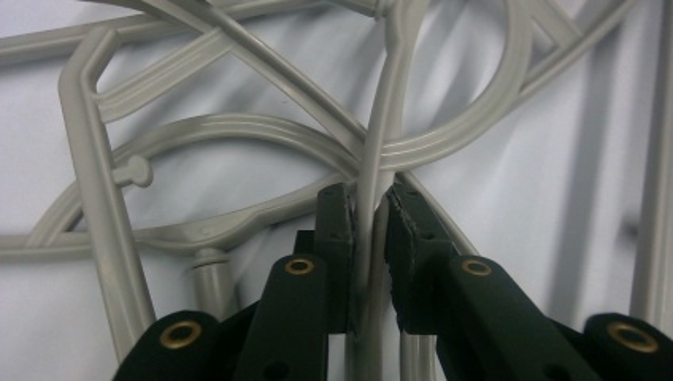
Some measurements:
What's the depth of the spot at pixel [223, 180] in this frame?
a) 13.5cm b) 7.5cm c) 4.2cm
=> a
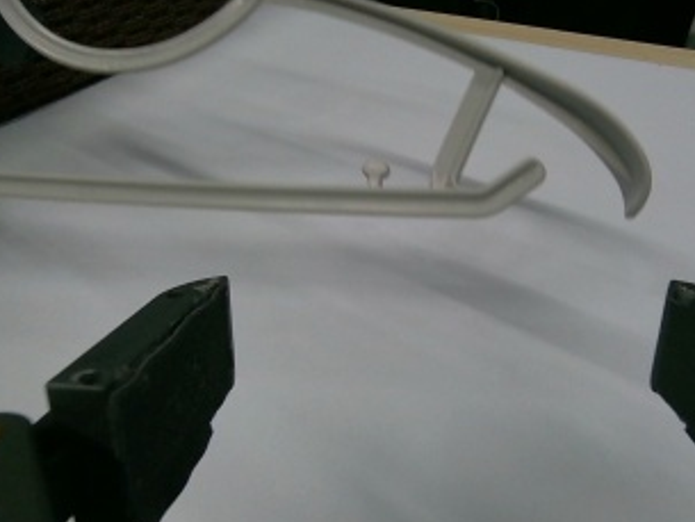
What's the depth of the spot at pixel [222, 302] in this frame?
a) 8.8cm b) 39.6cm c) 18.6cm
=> a
